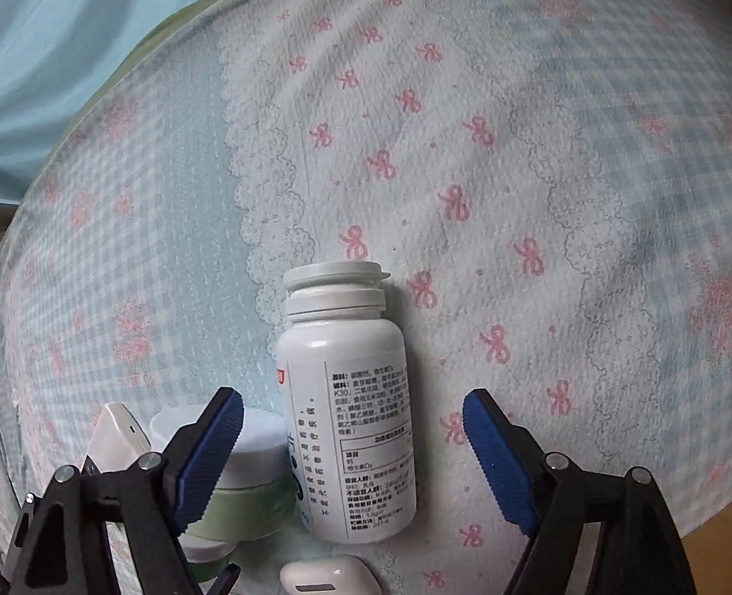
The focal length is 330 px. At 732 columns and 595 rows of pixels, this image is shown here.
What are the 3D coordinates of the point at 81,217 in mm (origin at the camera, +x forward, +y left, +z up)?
(216, 267, 79)

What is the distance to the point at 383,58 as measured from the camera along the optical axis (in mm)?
145

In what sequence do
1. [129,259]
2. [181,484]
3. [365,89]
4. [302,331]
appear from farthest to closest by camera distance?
[129,259], [365,89], [302,331], [181,484]

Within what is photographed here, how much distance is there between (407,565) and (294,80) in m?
0.279

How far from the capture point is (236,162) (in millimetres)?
166

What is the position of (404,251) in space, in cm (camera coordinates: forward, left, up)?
(13.9, -1.6, 2.0)

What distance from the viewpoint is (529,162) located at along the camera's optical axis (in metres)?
0.125

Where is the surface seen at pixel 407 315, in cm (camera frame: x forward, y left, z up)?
(13.8, -1.7, -0.7)

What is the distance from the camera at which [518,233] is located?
12.6 centimetres

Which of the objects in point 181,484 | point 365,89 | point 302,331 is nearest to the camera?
point 181,484

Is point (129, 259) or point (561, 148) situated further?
point (129, 259)

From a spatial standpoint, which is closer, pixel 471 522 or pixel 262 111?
pixel 471 522

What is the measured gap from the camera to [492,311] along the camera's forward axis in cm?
12.8

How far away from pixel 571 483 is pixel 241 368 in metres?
0.153

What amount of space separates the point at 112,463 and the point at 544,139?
344mm

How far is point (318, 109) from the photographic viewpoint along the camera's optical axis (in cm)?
15.4

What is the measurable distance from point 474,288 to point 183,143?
20.2cm

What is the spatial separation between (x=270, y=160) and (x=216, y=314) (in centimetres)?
8.8

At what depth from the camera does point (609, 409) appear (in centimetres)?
11.0

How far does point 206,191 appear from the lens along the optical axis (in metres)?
0.171

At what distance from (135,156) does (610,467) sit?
14.35 inches

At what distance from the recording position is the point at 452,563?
0.409 ft

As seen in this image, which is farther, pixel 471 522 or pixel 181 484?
pixel 471 522
